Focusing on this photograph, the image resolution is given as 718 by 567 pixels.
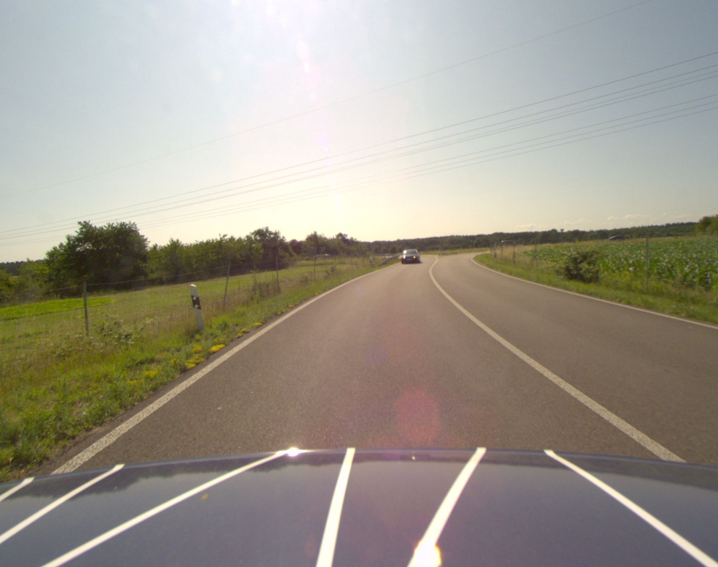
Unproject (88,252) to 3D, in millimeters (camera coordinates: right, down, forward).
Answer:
(-26547, -3029, 36985)

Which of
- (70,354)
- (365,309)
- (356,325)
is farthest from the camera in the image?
(365,309)

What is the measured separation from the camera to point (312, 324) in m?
8.92

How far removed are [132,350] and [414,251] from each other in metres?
35.3

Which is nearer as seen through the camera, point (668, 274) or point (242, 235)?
point (668, 274)

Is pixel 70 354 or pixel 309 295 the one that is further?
pixel 309 295

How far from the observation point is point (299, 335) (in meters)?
7.77

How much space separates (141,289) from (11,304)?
12.0 m

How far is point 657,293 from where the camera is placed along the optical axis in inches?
453

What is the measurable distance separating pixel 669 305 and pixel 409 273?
15.3 m

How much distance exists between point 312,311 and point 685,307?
9.78 m

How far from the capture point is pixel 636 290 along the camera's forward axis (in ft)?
40.3

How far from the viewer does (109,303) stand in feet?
86.5

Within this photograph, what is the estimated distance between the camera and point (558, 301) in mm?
11994

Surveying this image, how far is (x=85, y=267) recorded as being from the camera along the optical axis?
131 ft

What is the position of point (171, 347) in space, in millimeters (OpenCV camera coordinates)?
(-3304, 1103, 6795)

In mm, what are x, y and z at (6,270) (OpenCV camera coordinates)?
(-28388, -1103, 30381)

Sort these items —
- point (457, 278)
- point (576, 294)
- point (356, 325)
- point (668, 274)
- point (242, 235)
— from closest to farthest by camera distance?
point (356, 325) → point (576, 294) → point (668, 274) → point (457, 278) → point (242, 235)

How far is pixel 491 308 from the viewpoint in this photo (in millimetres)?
10637

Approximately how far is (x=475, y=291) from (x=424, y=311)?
16.4ft

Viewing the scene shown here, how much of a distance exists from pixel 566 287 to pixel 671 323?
603 cm

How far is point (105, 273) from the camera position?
3679 cm

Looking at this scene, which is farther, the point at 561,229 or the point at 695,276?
the point at 561,229
